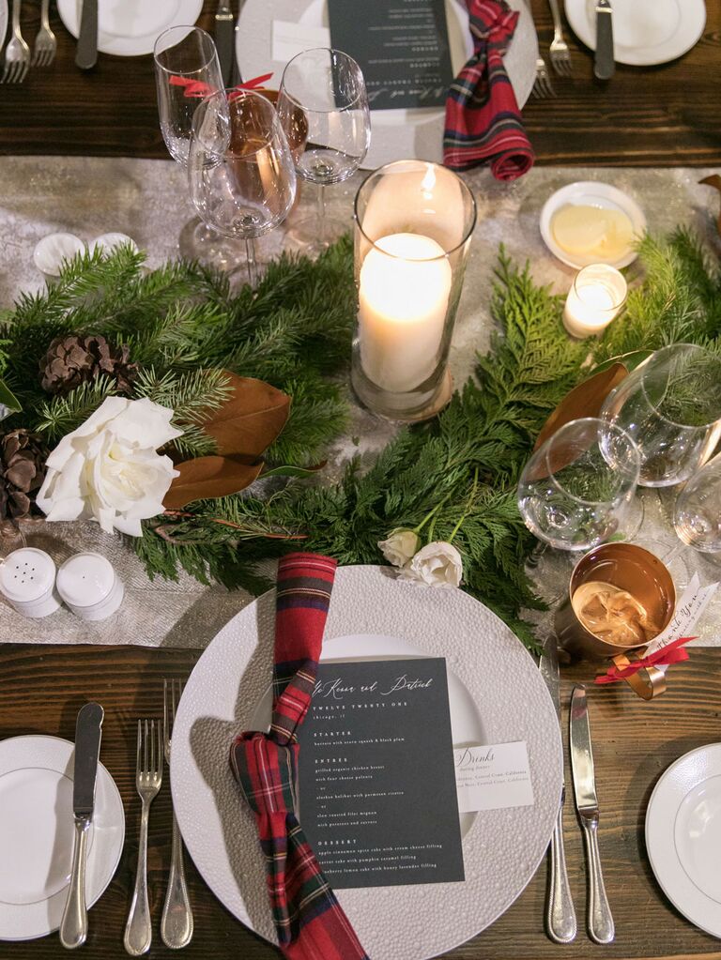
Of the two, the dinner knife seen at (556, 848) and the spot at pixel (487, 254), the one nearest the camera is the dinner knife seen at (556, 848).
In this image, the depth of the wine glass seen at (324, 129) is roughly 110.0 cm.
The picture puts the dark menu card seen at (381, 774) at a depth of 97.4 cm.
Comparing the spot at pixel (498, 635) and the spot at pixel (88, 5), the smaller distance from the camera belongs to the spot at pixel (498, 635).
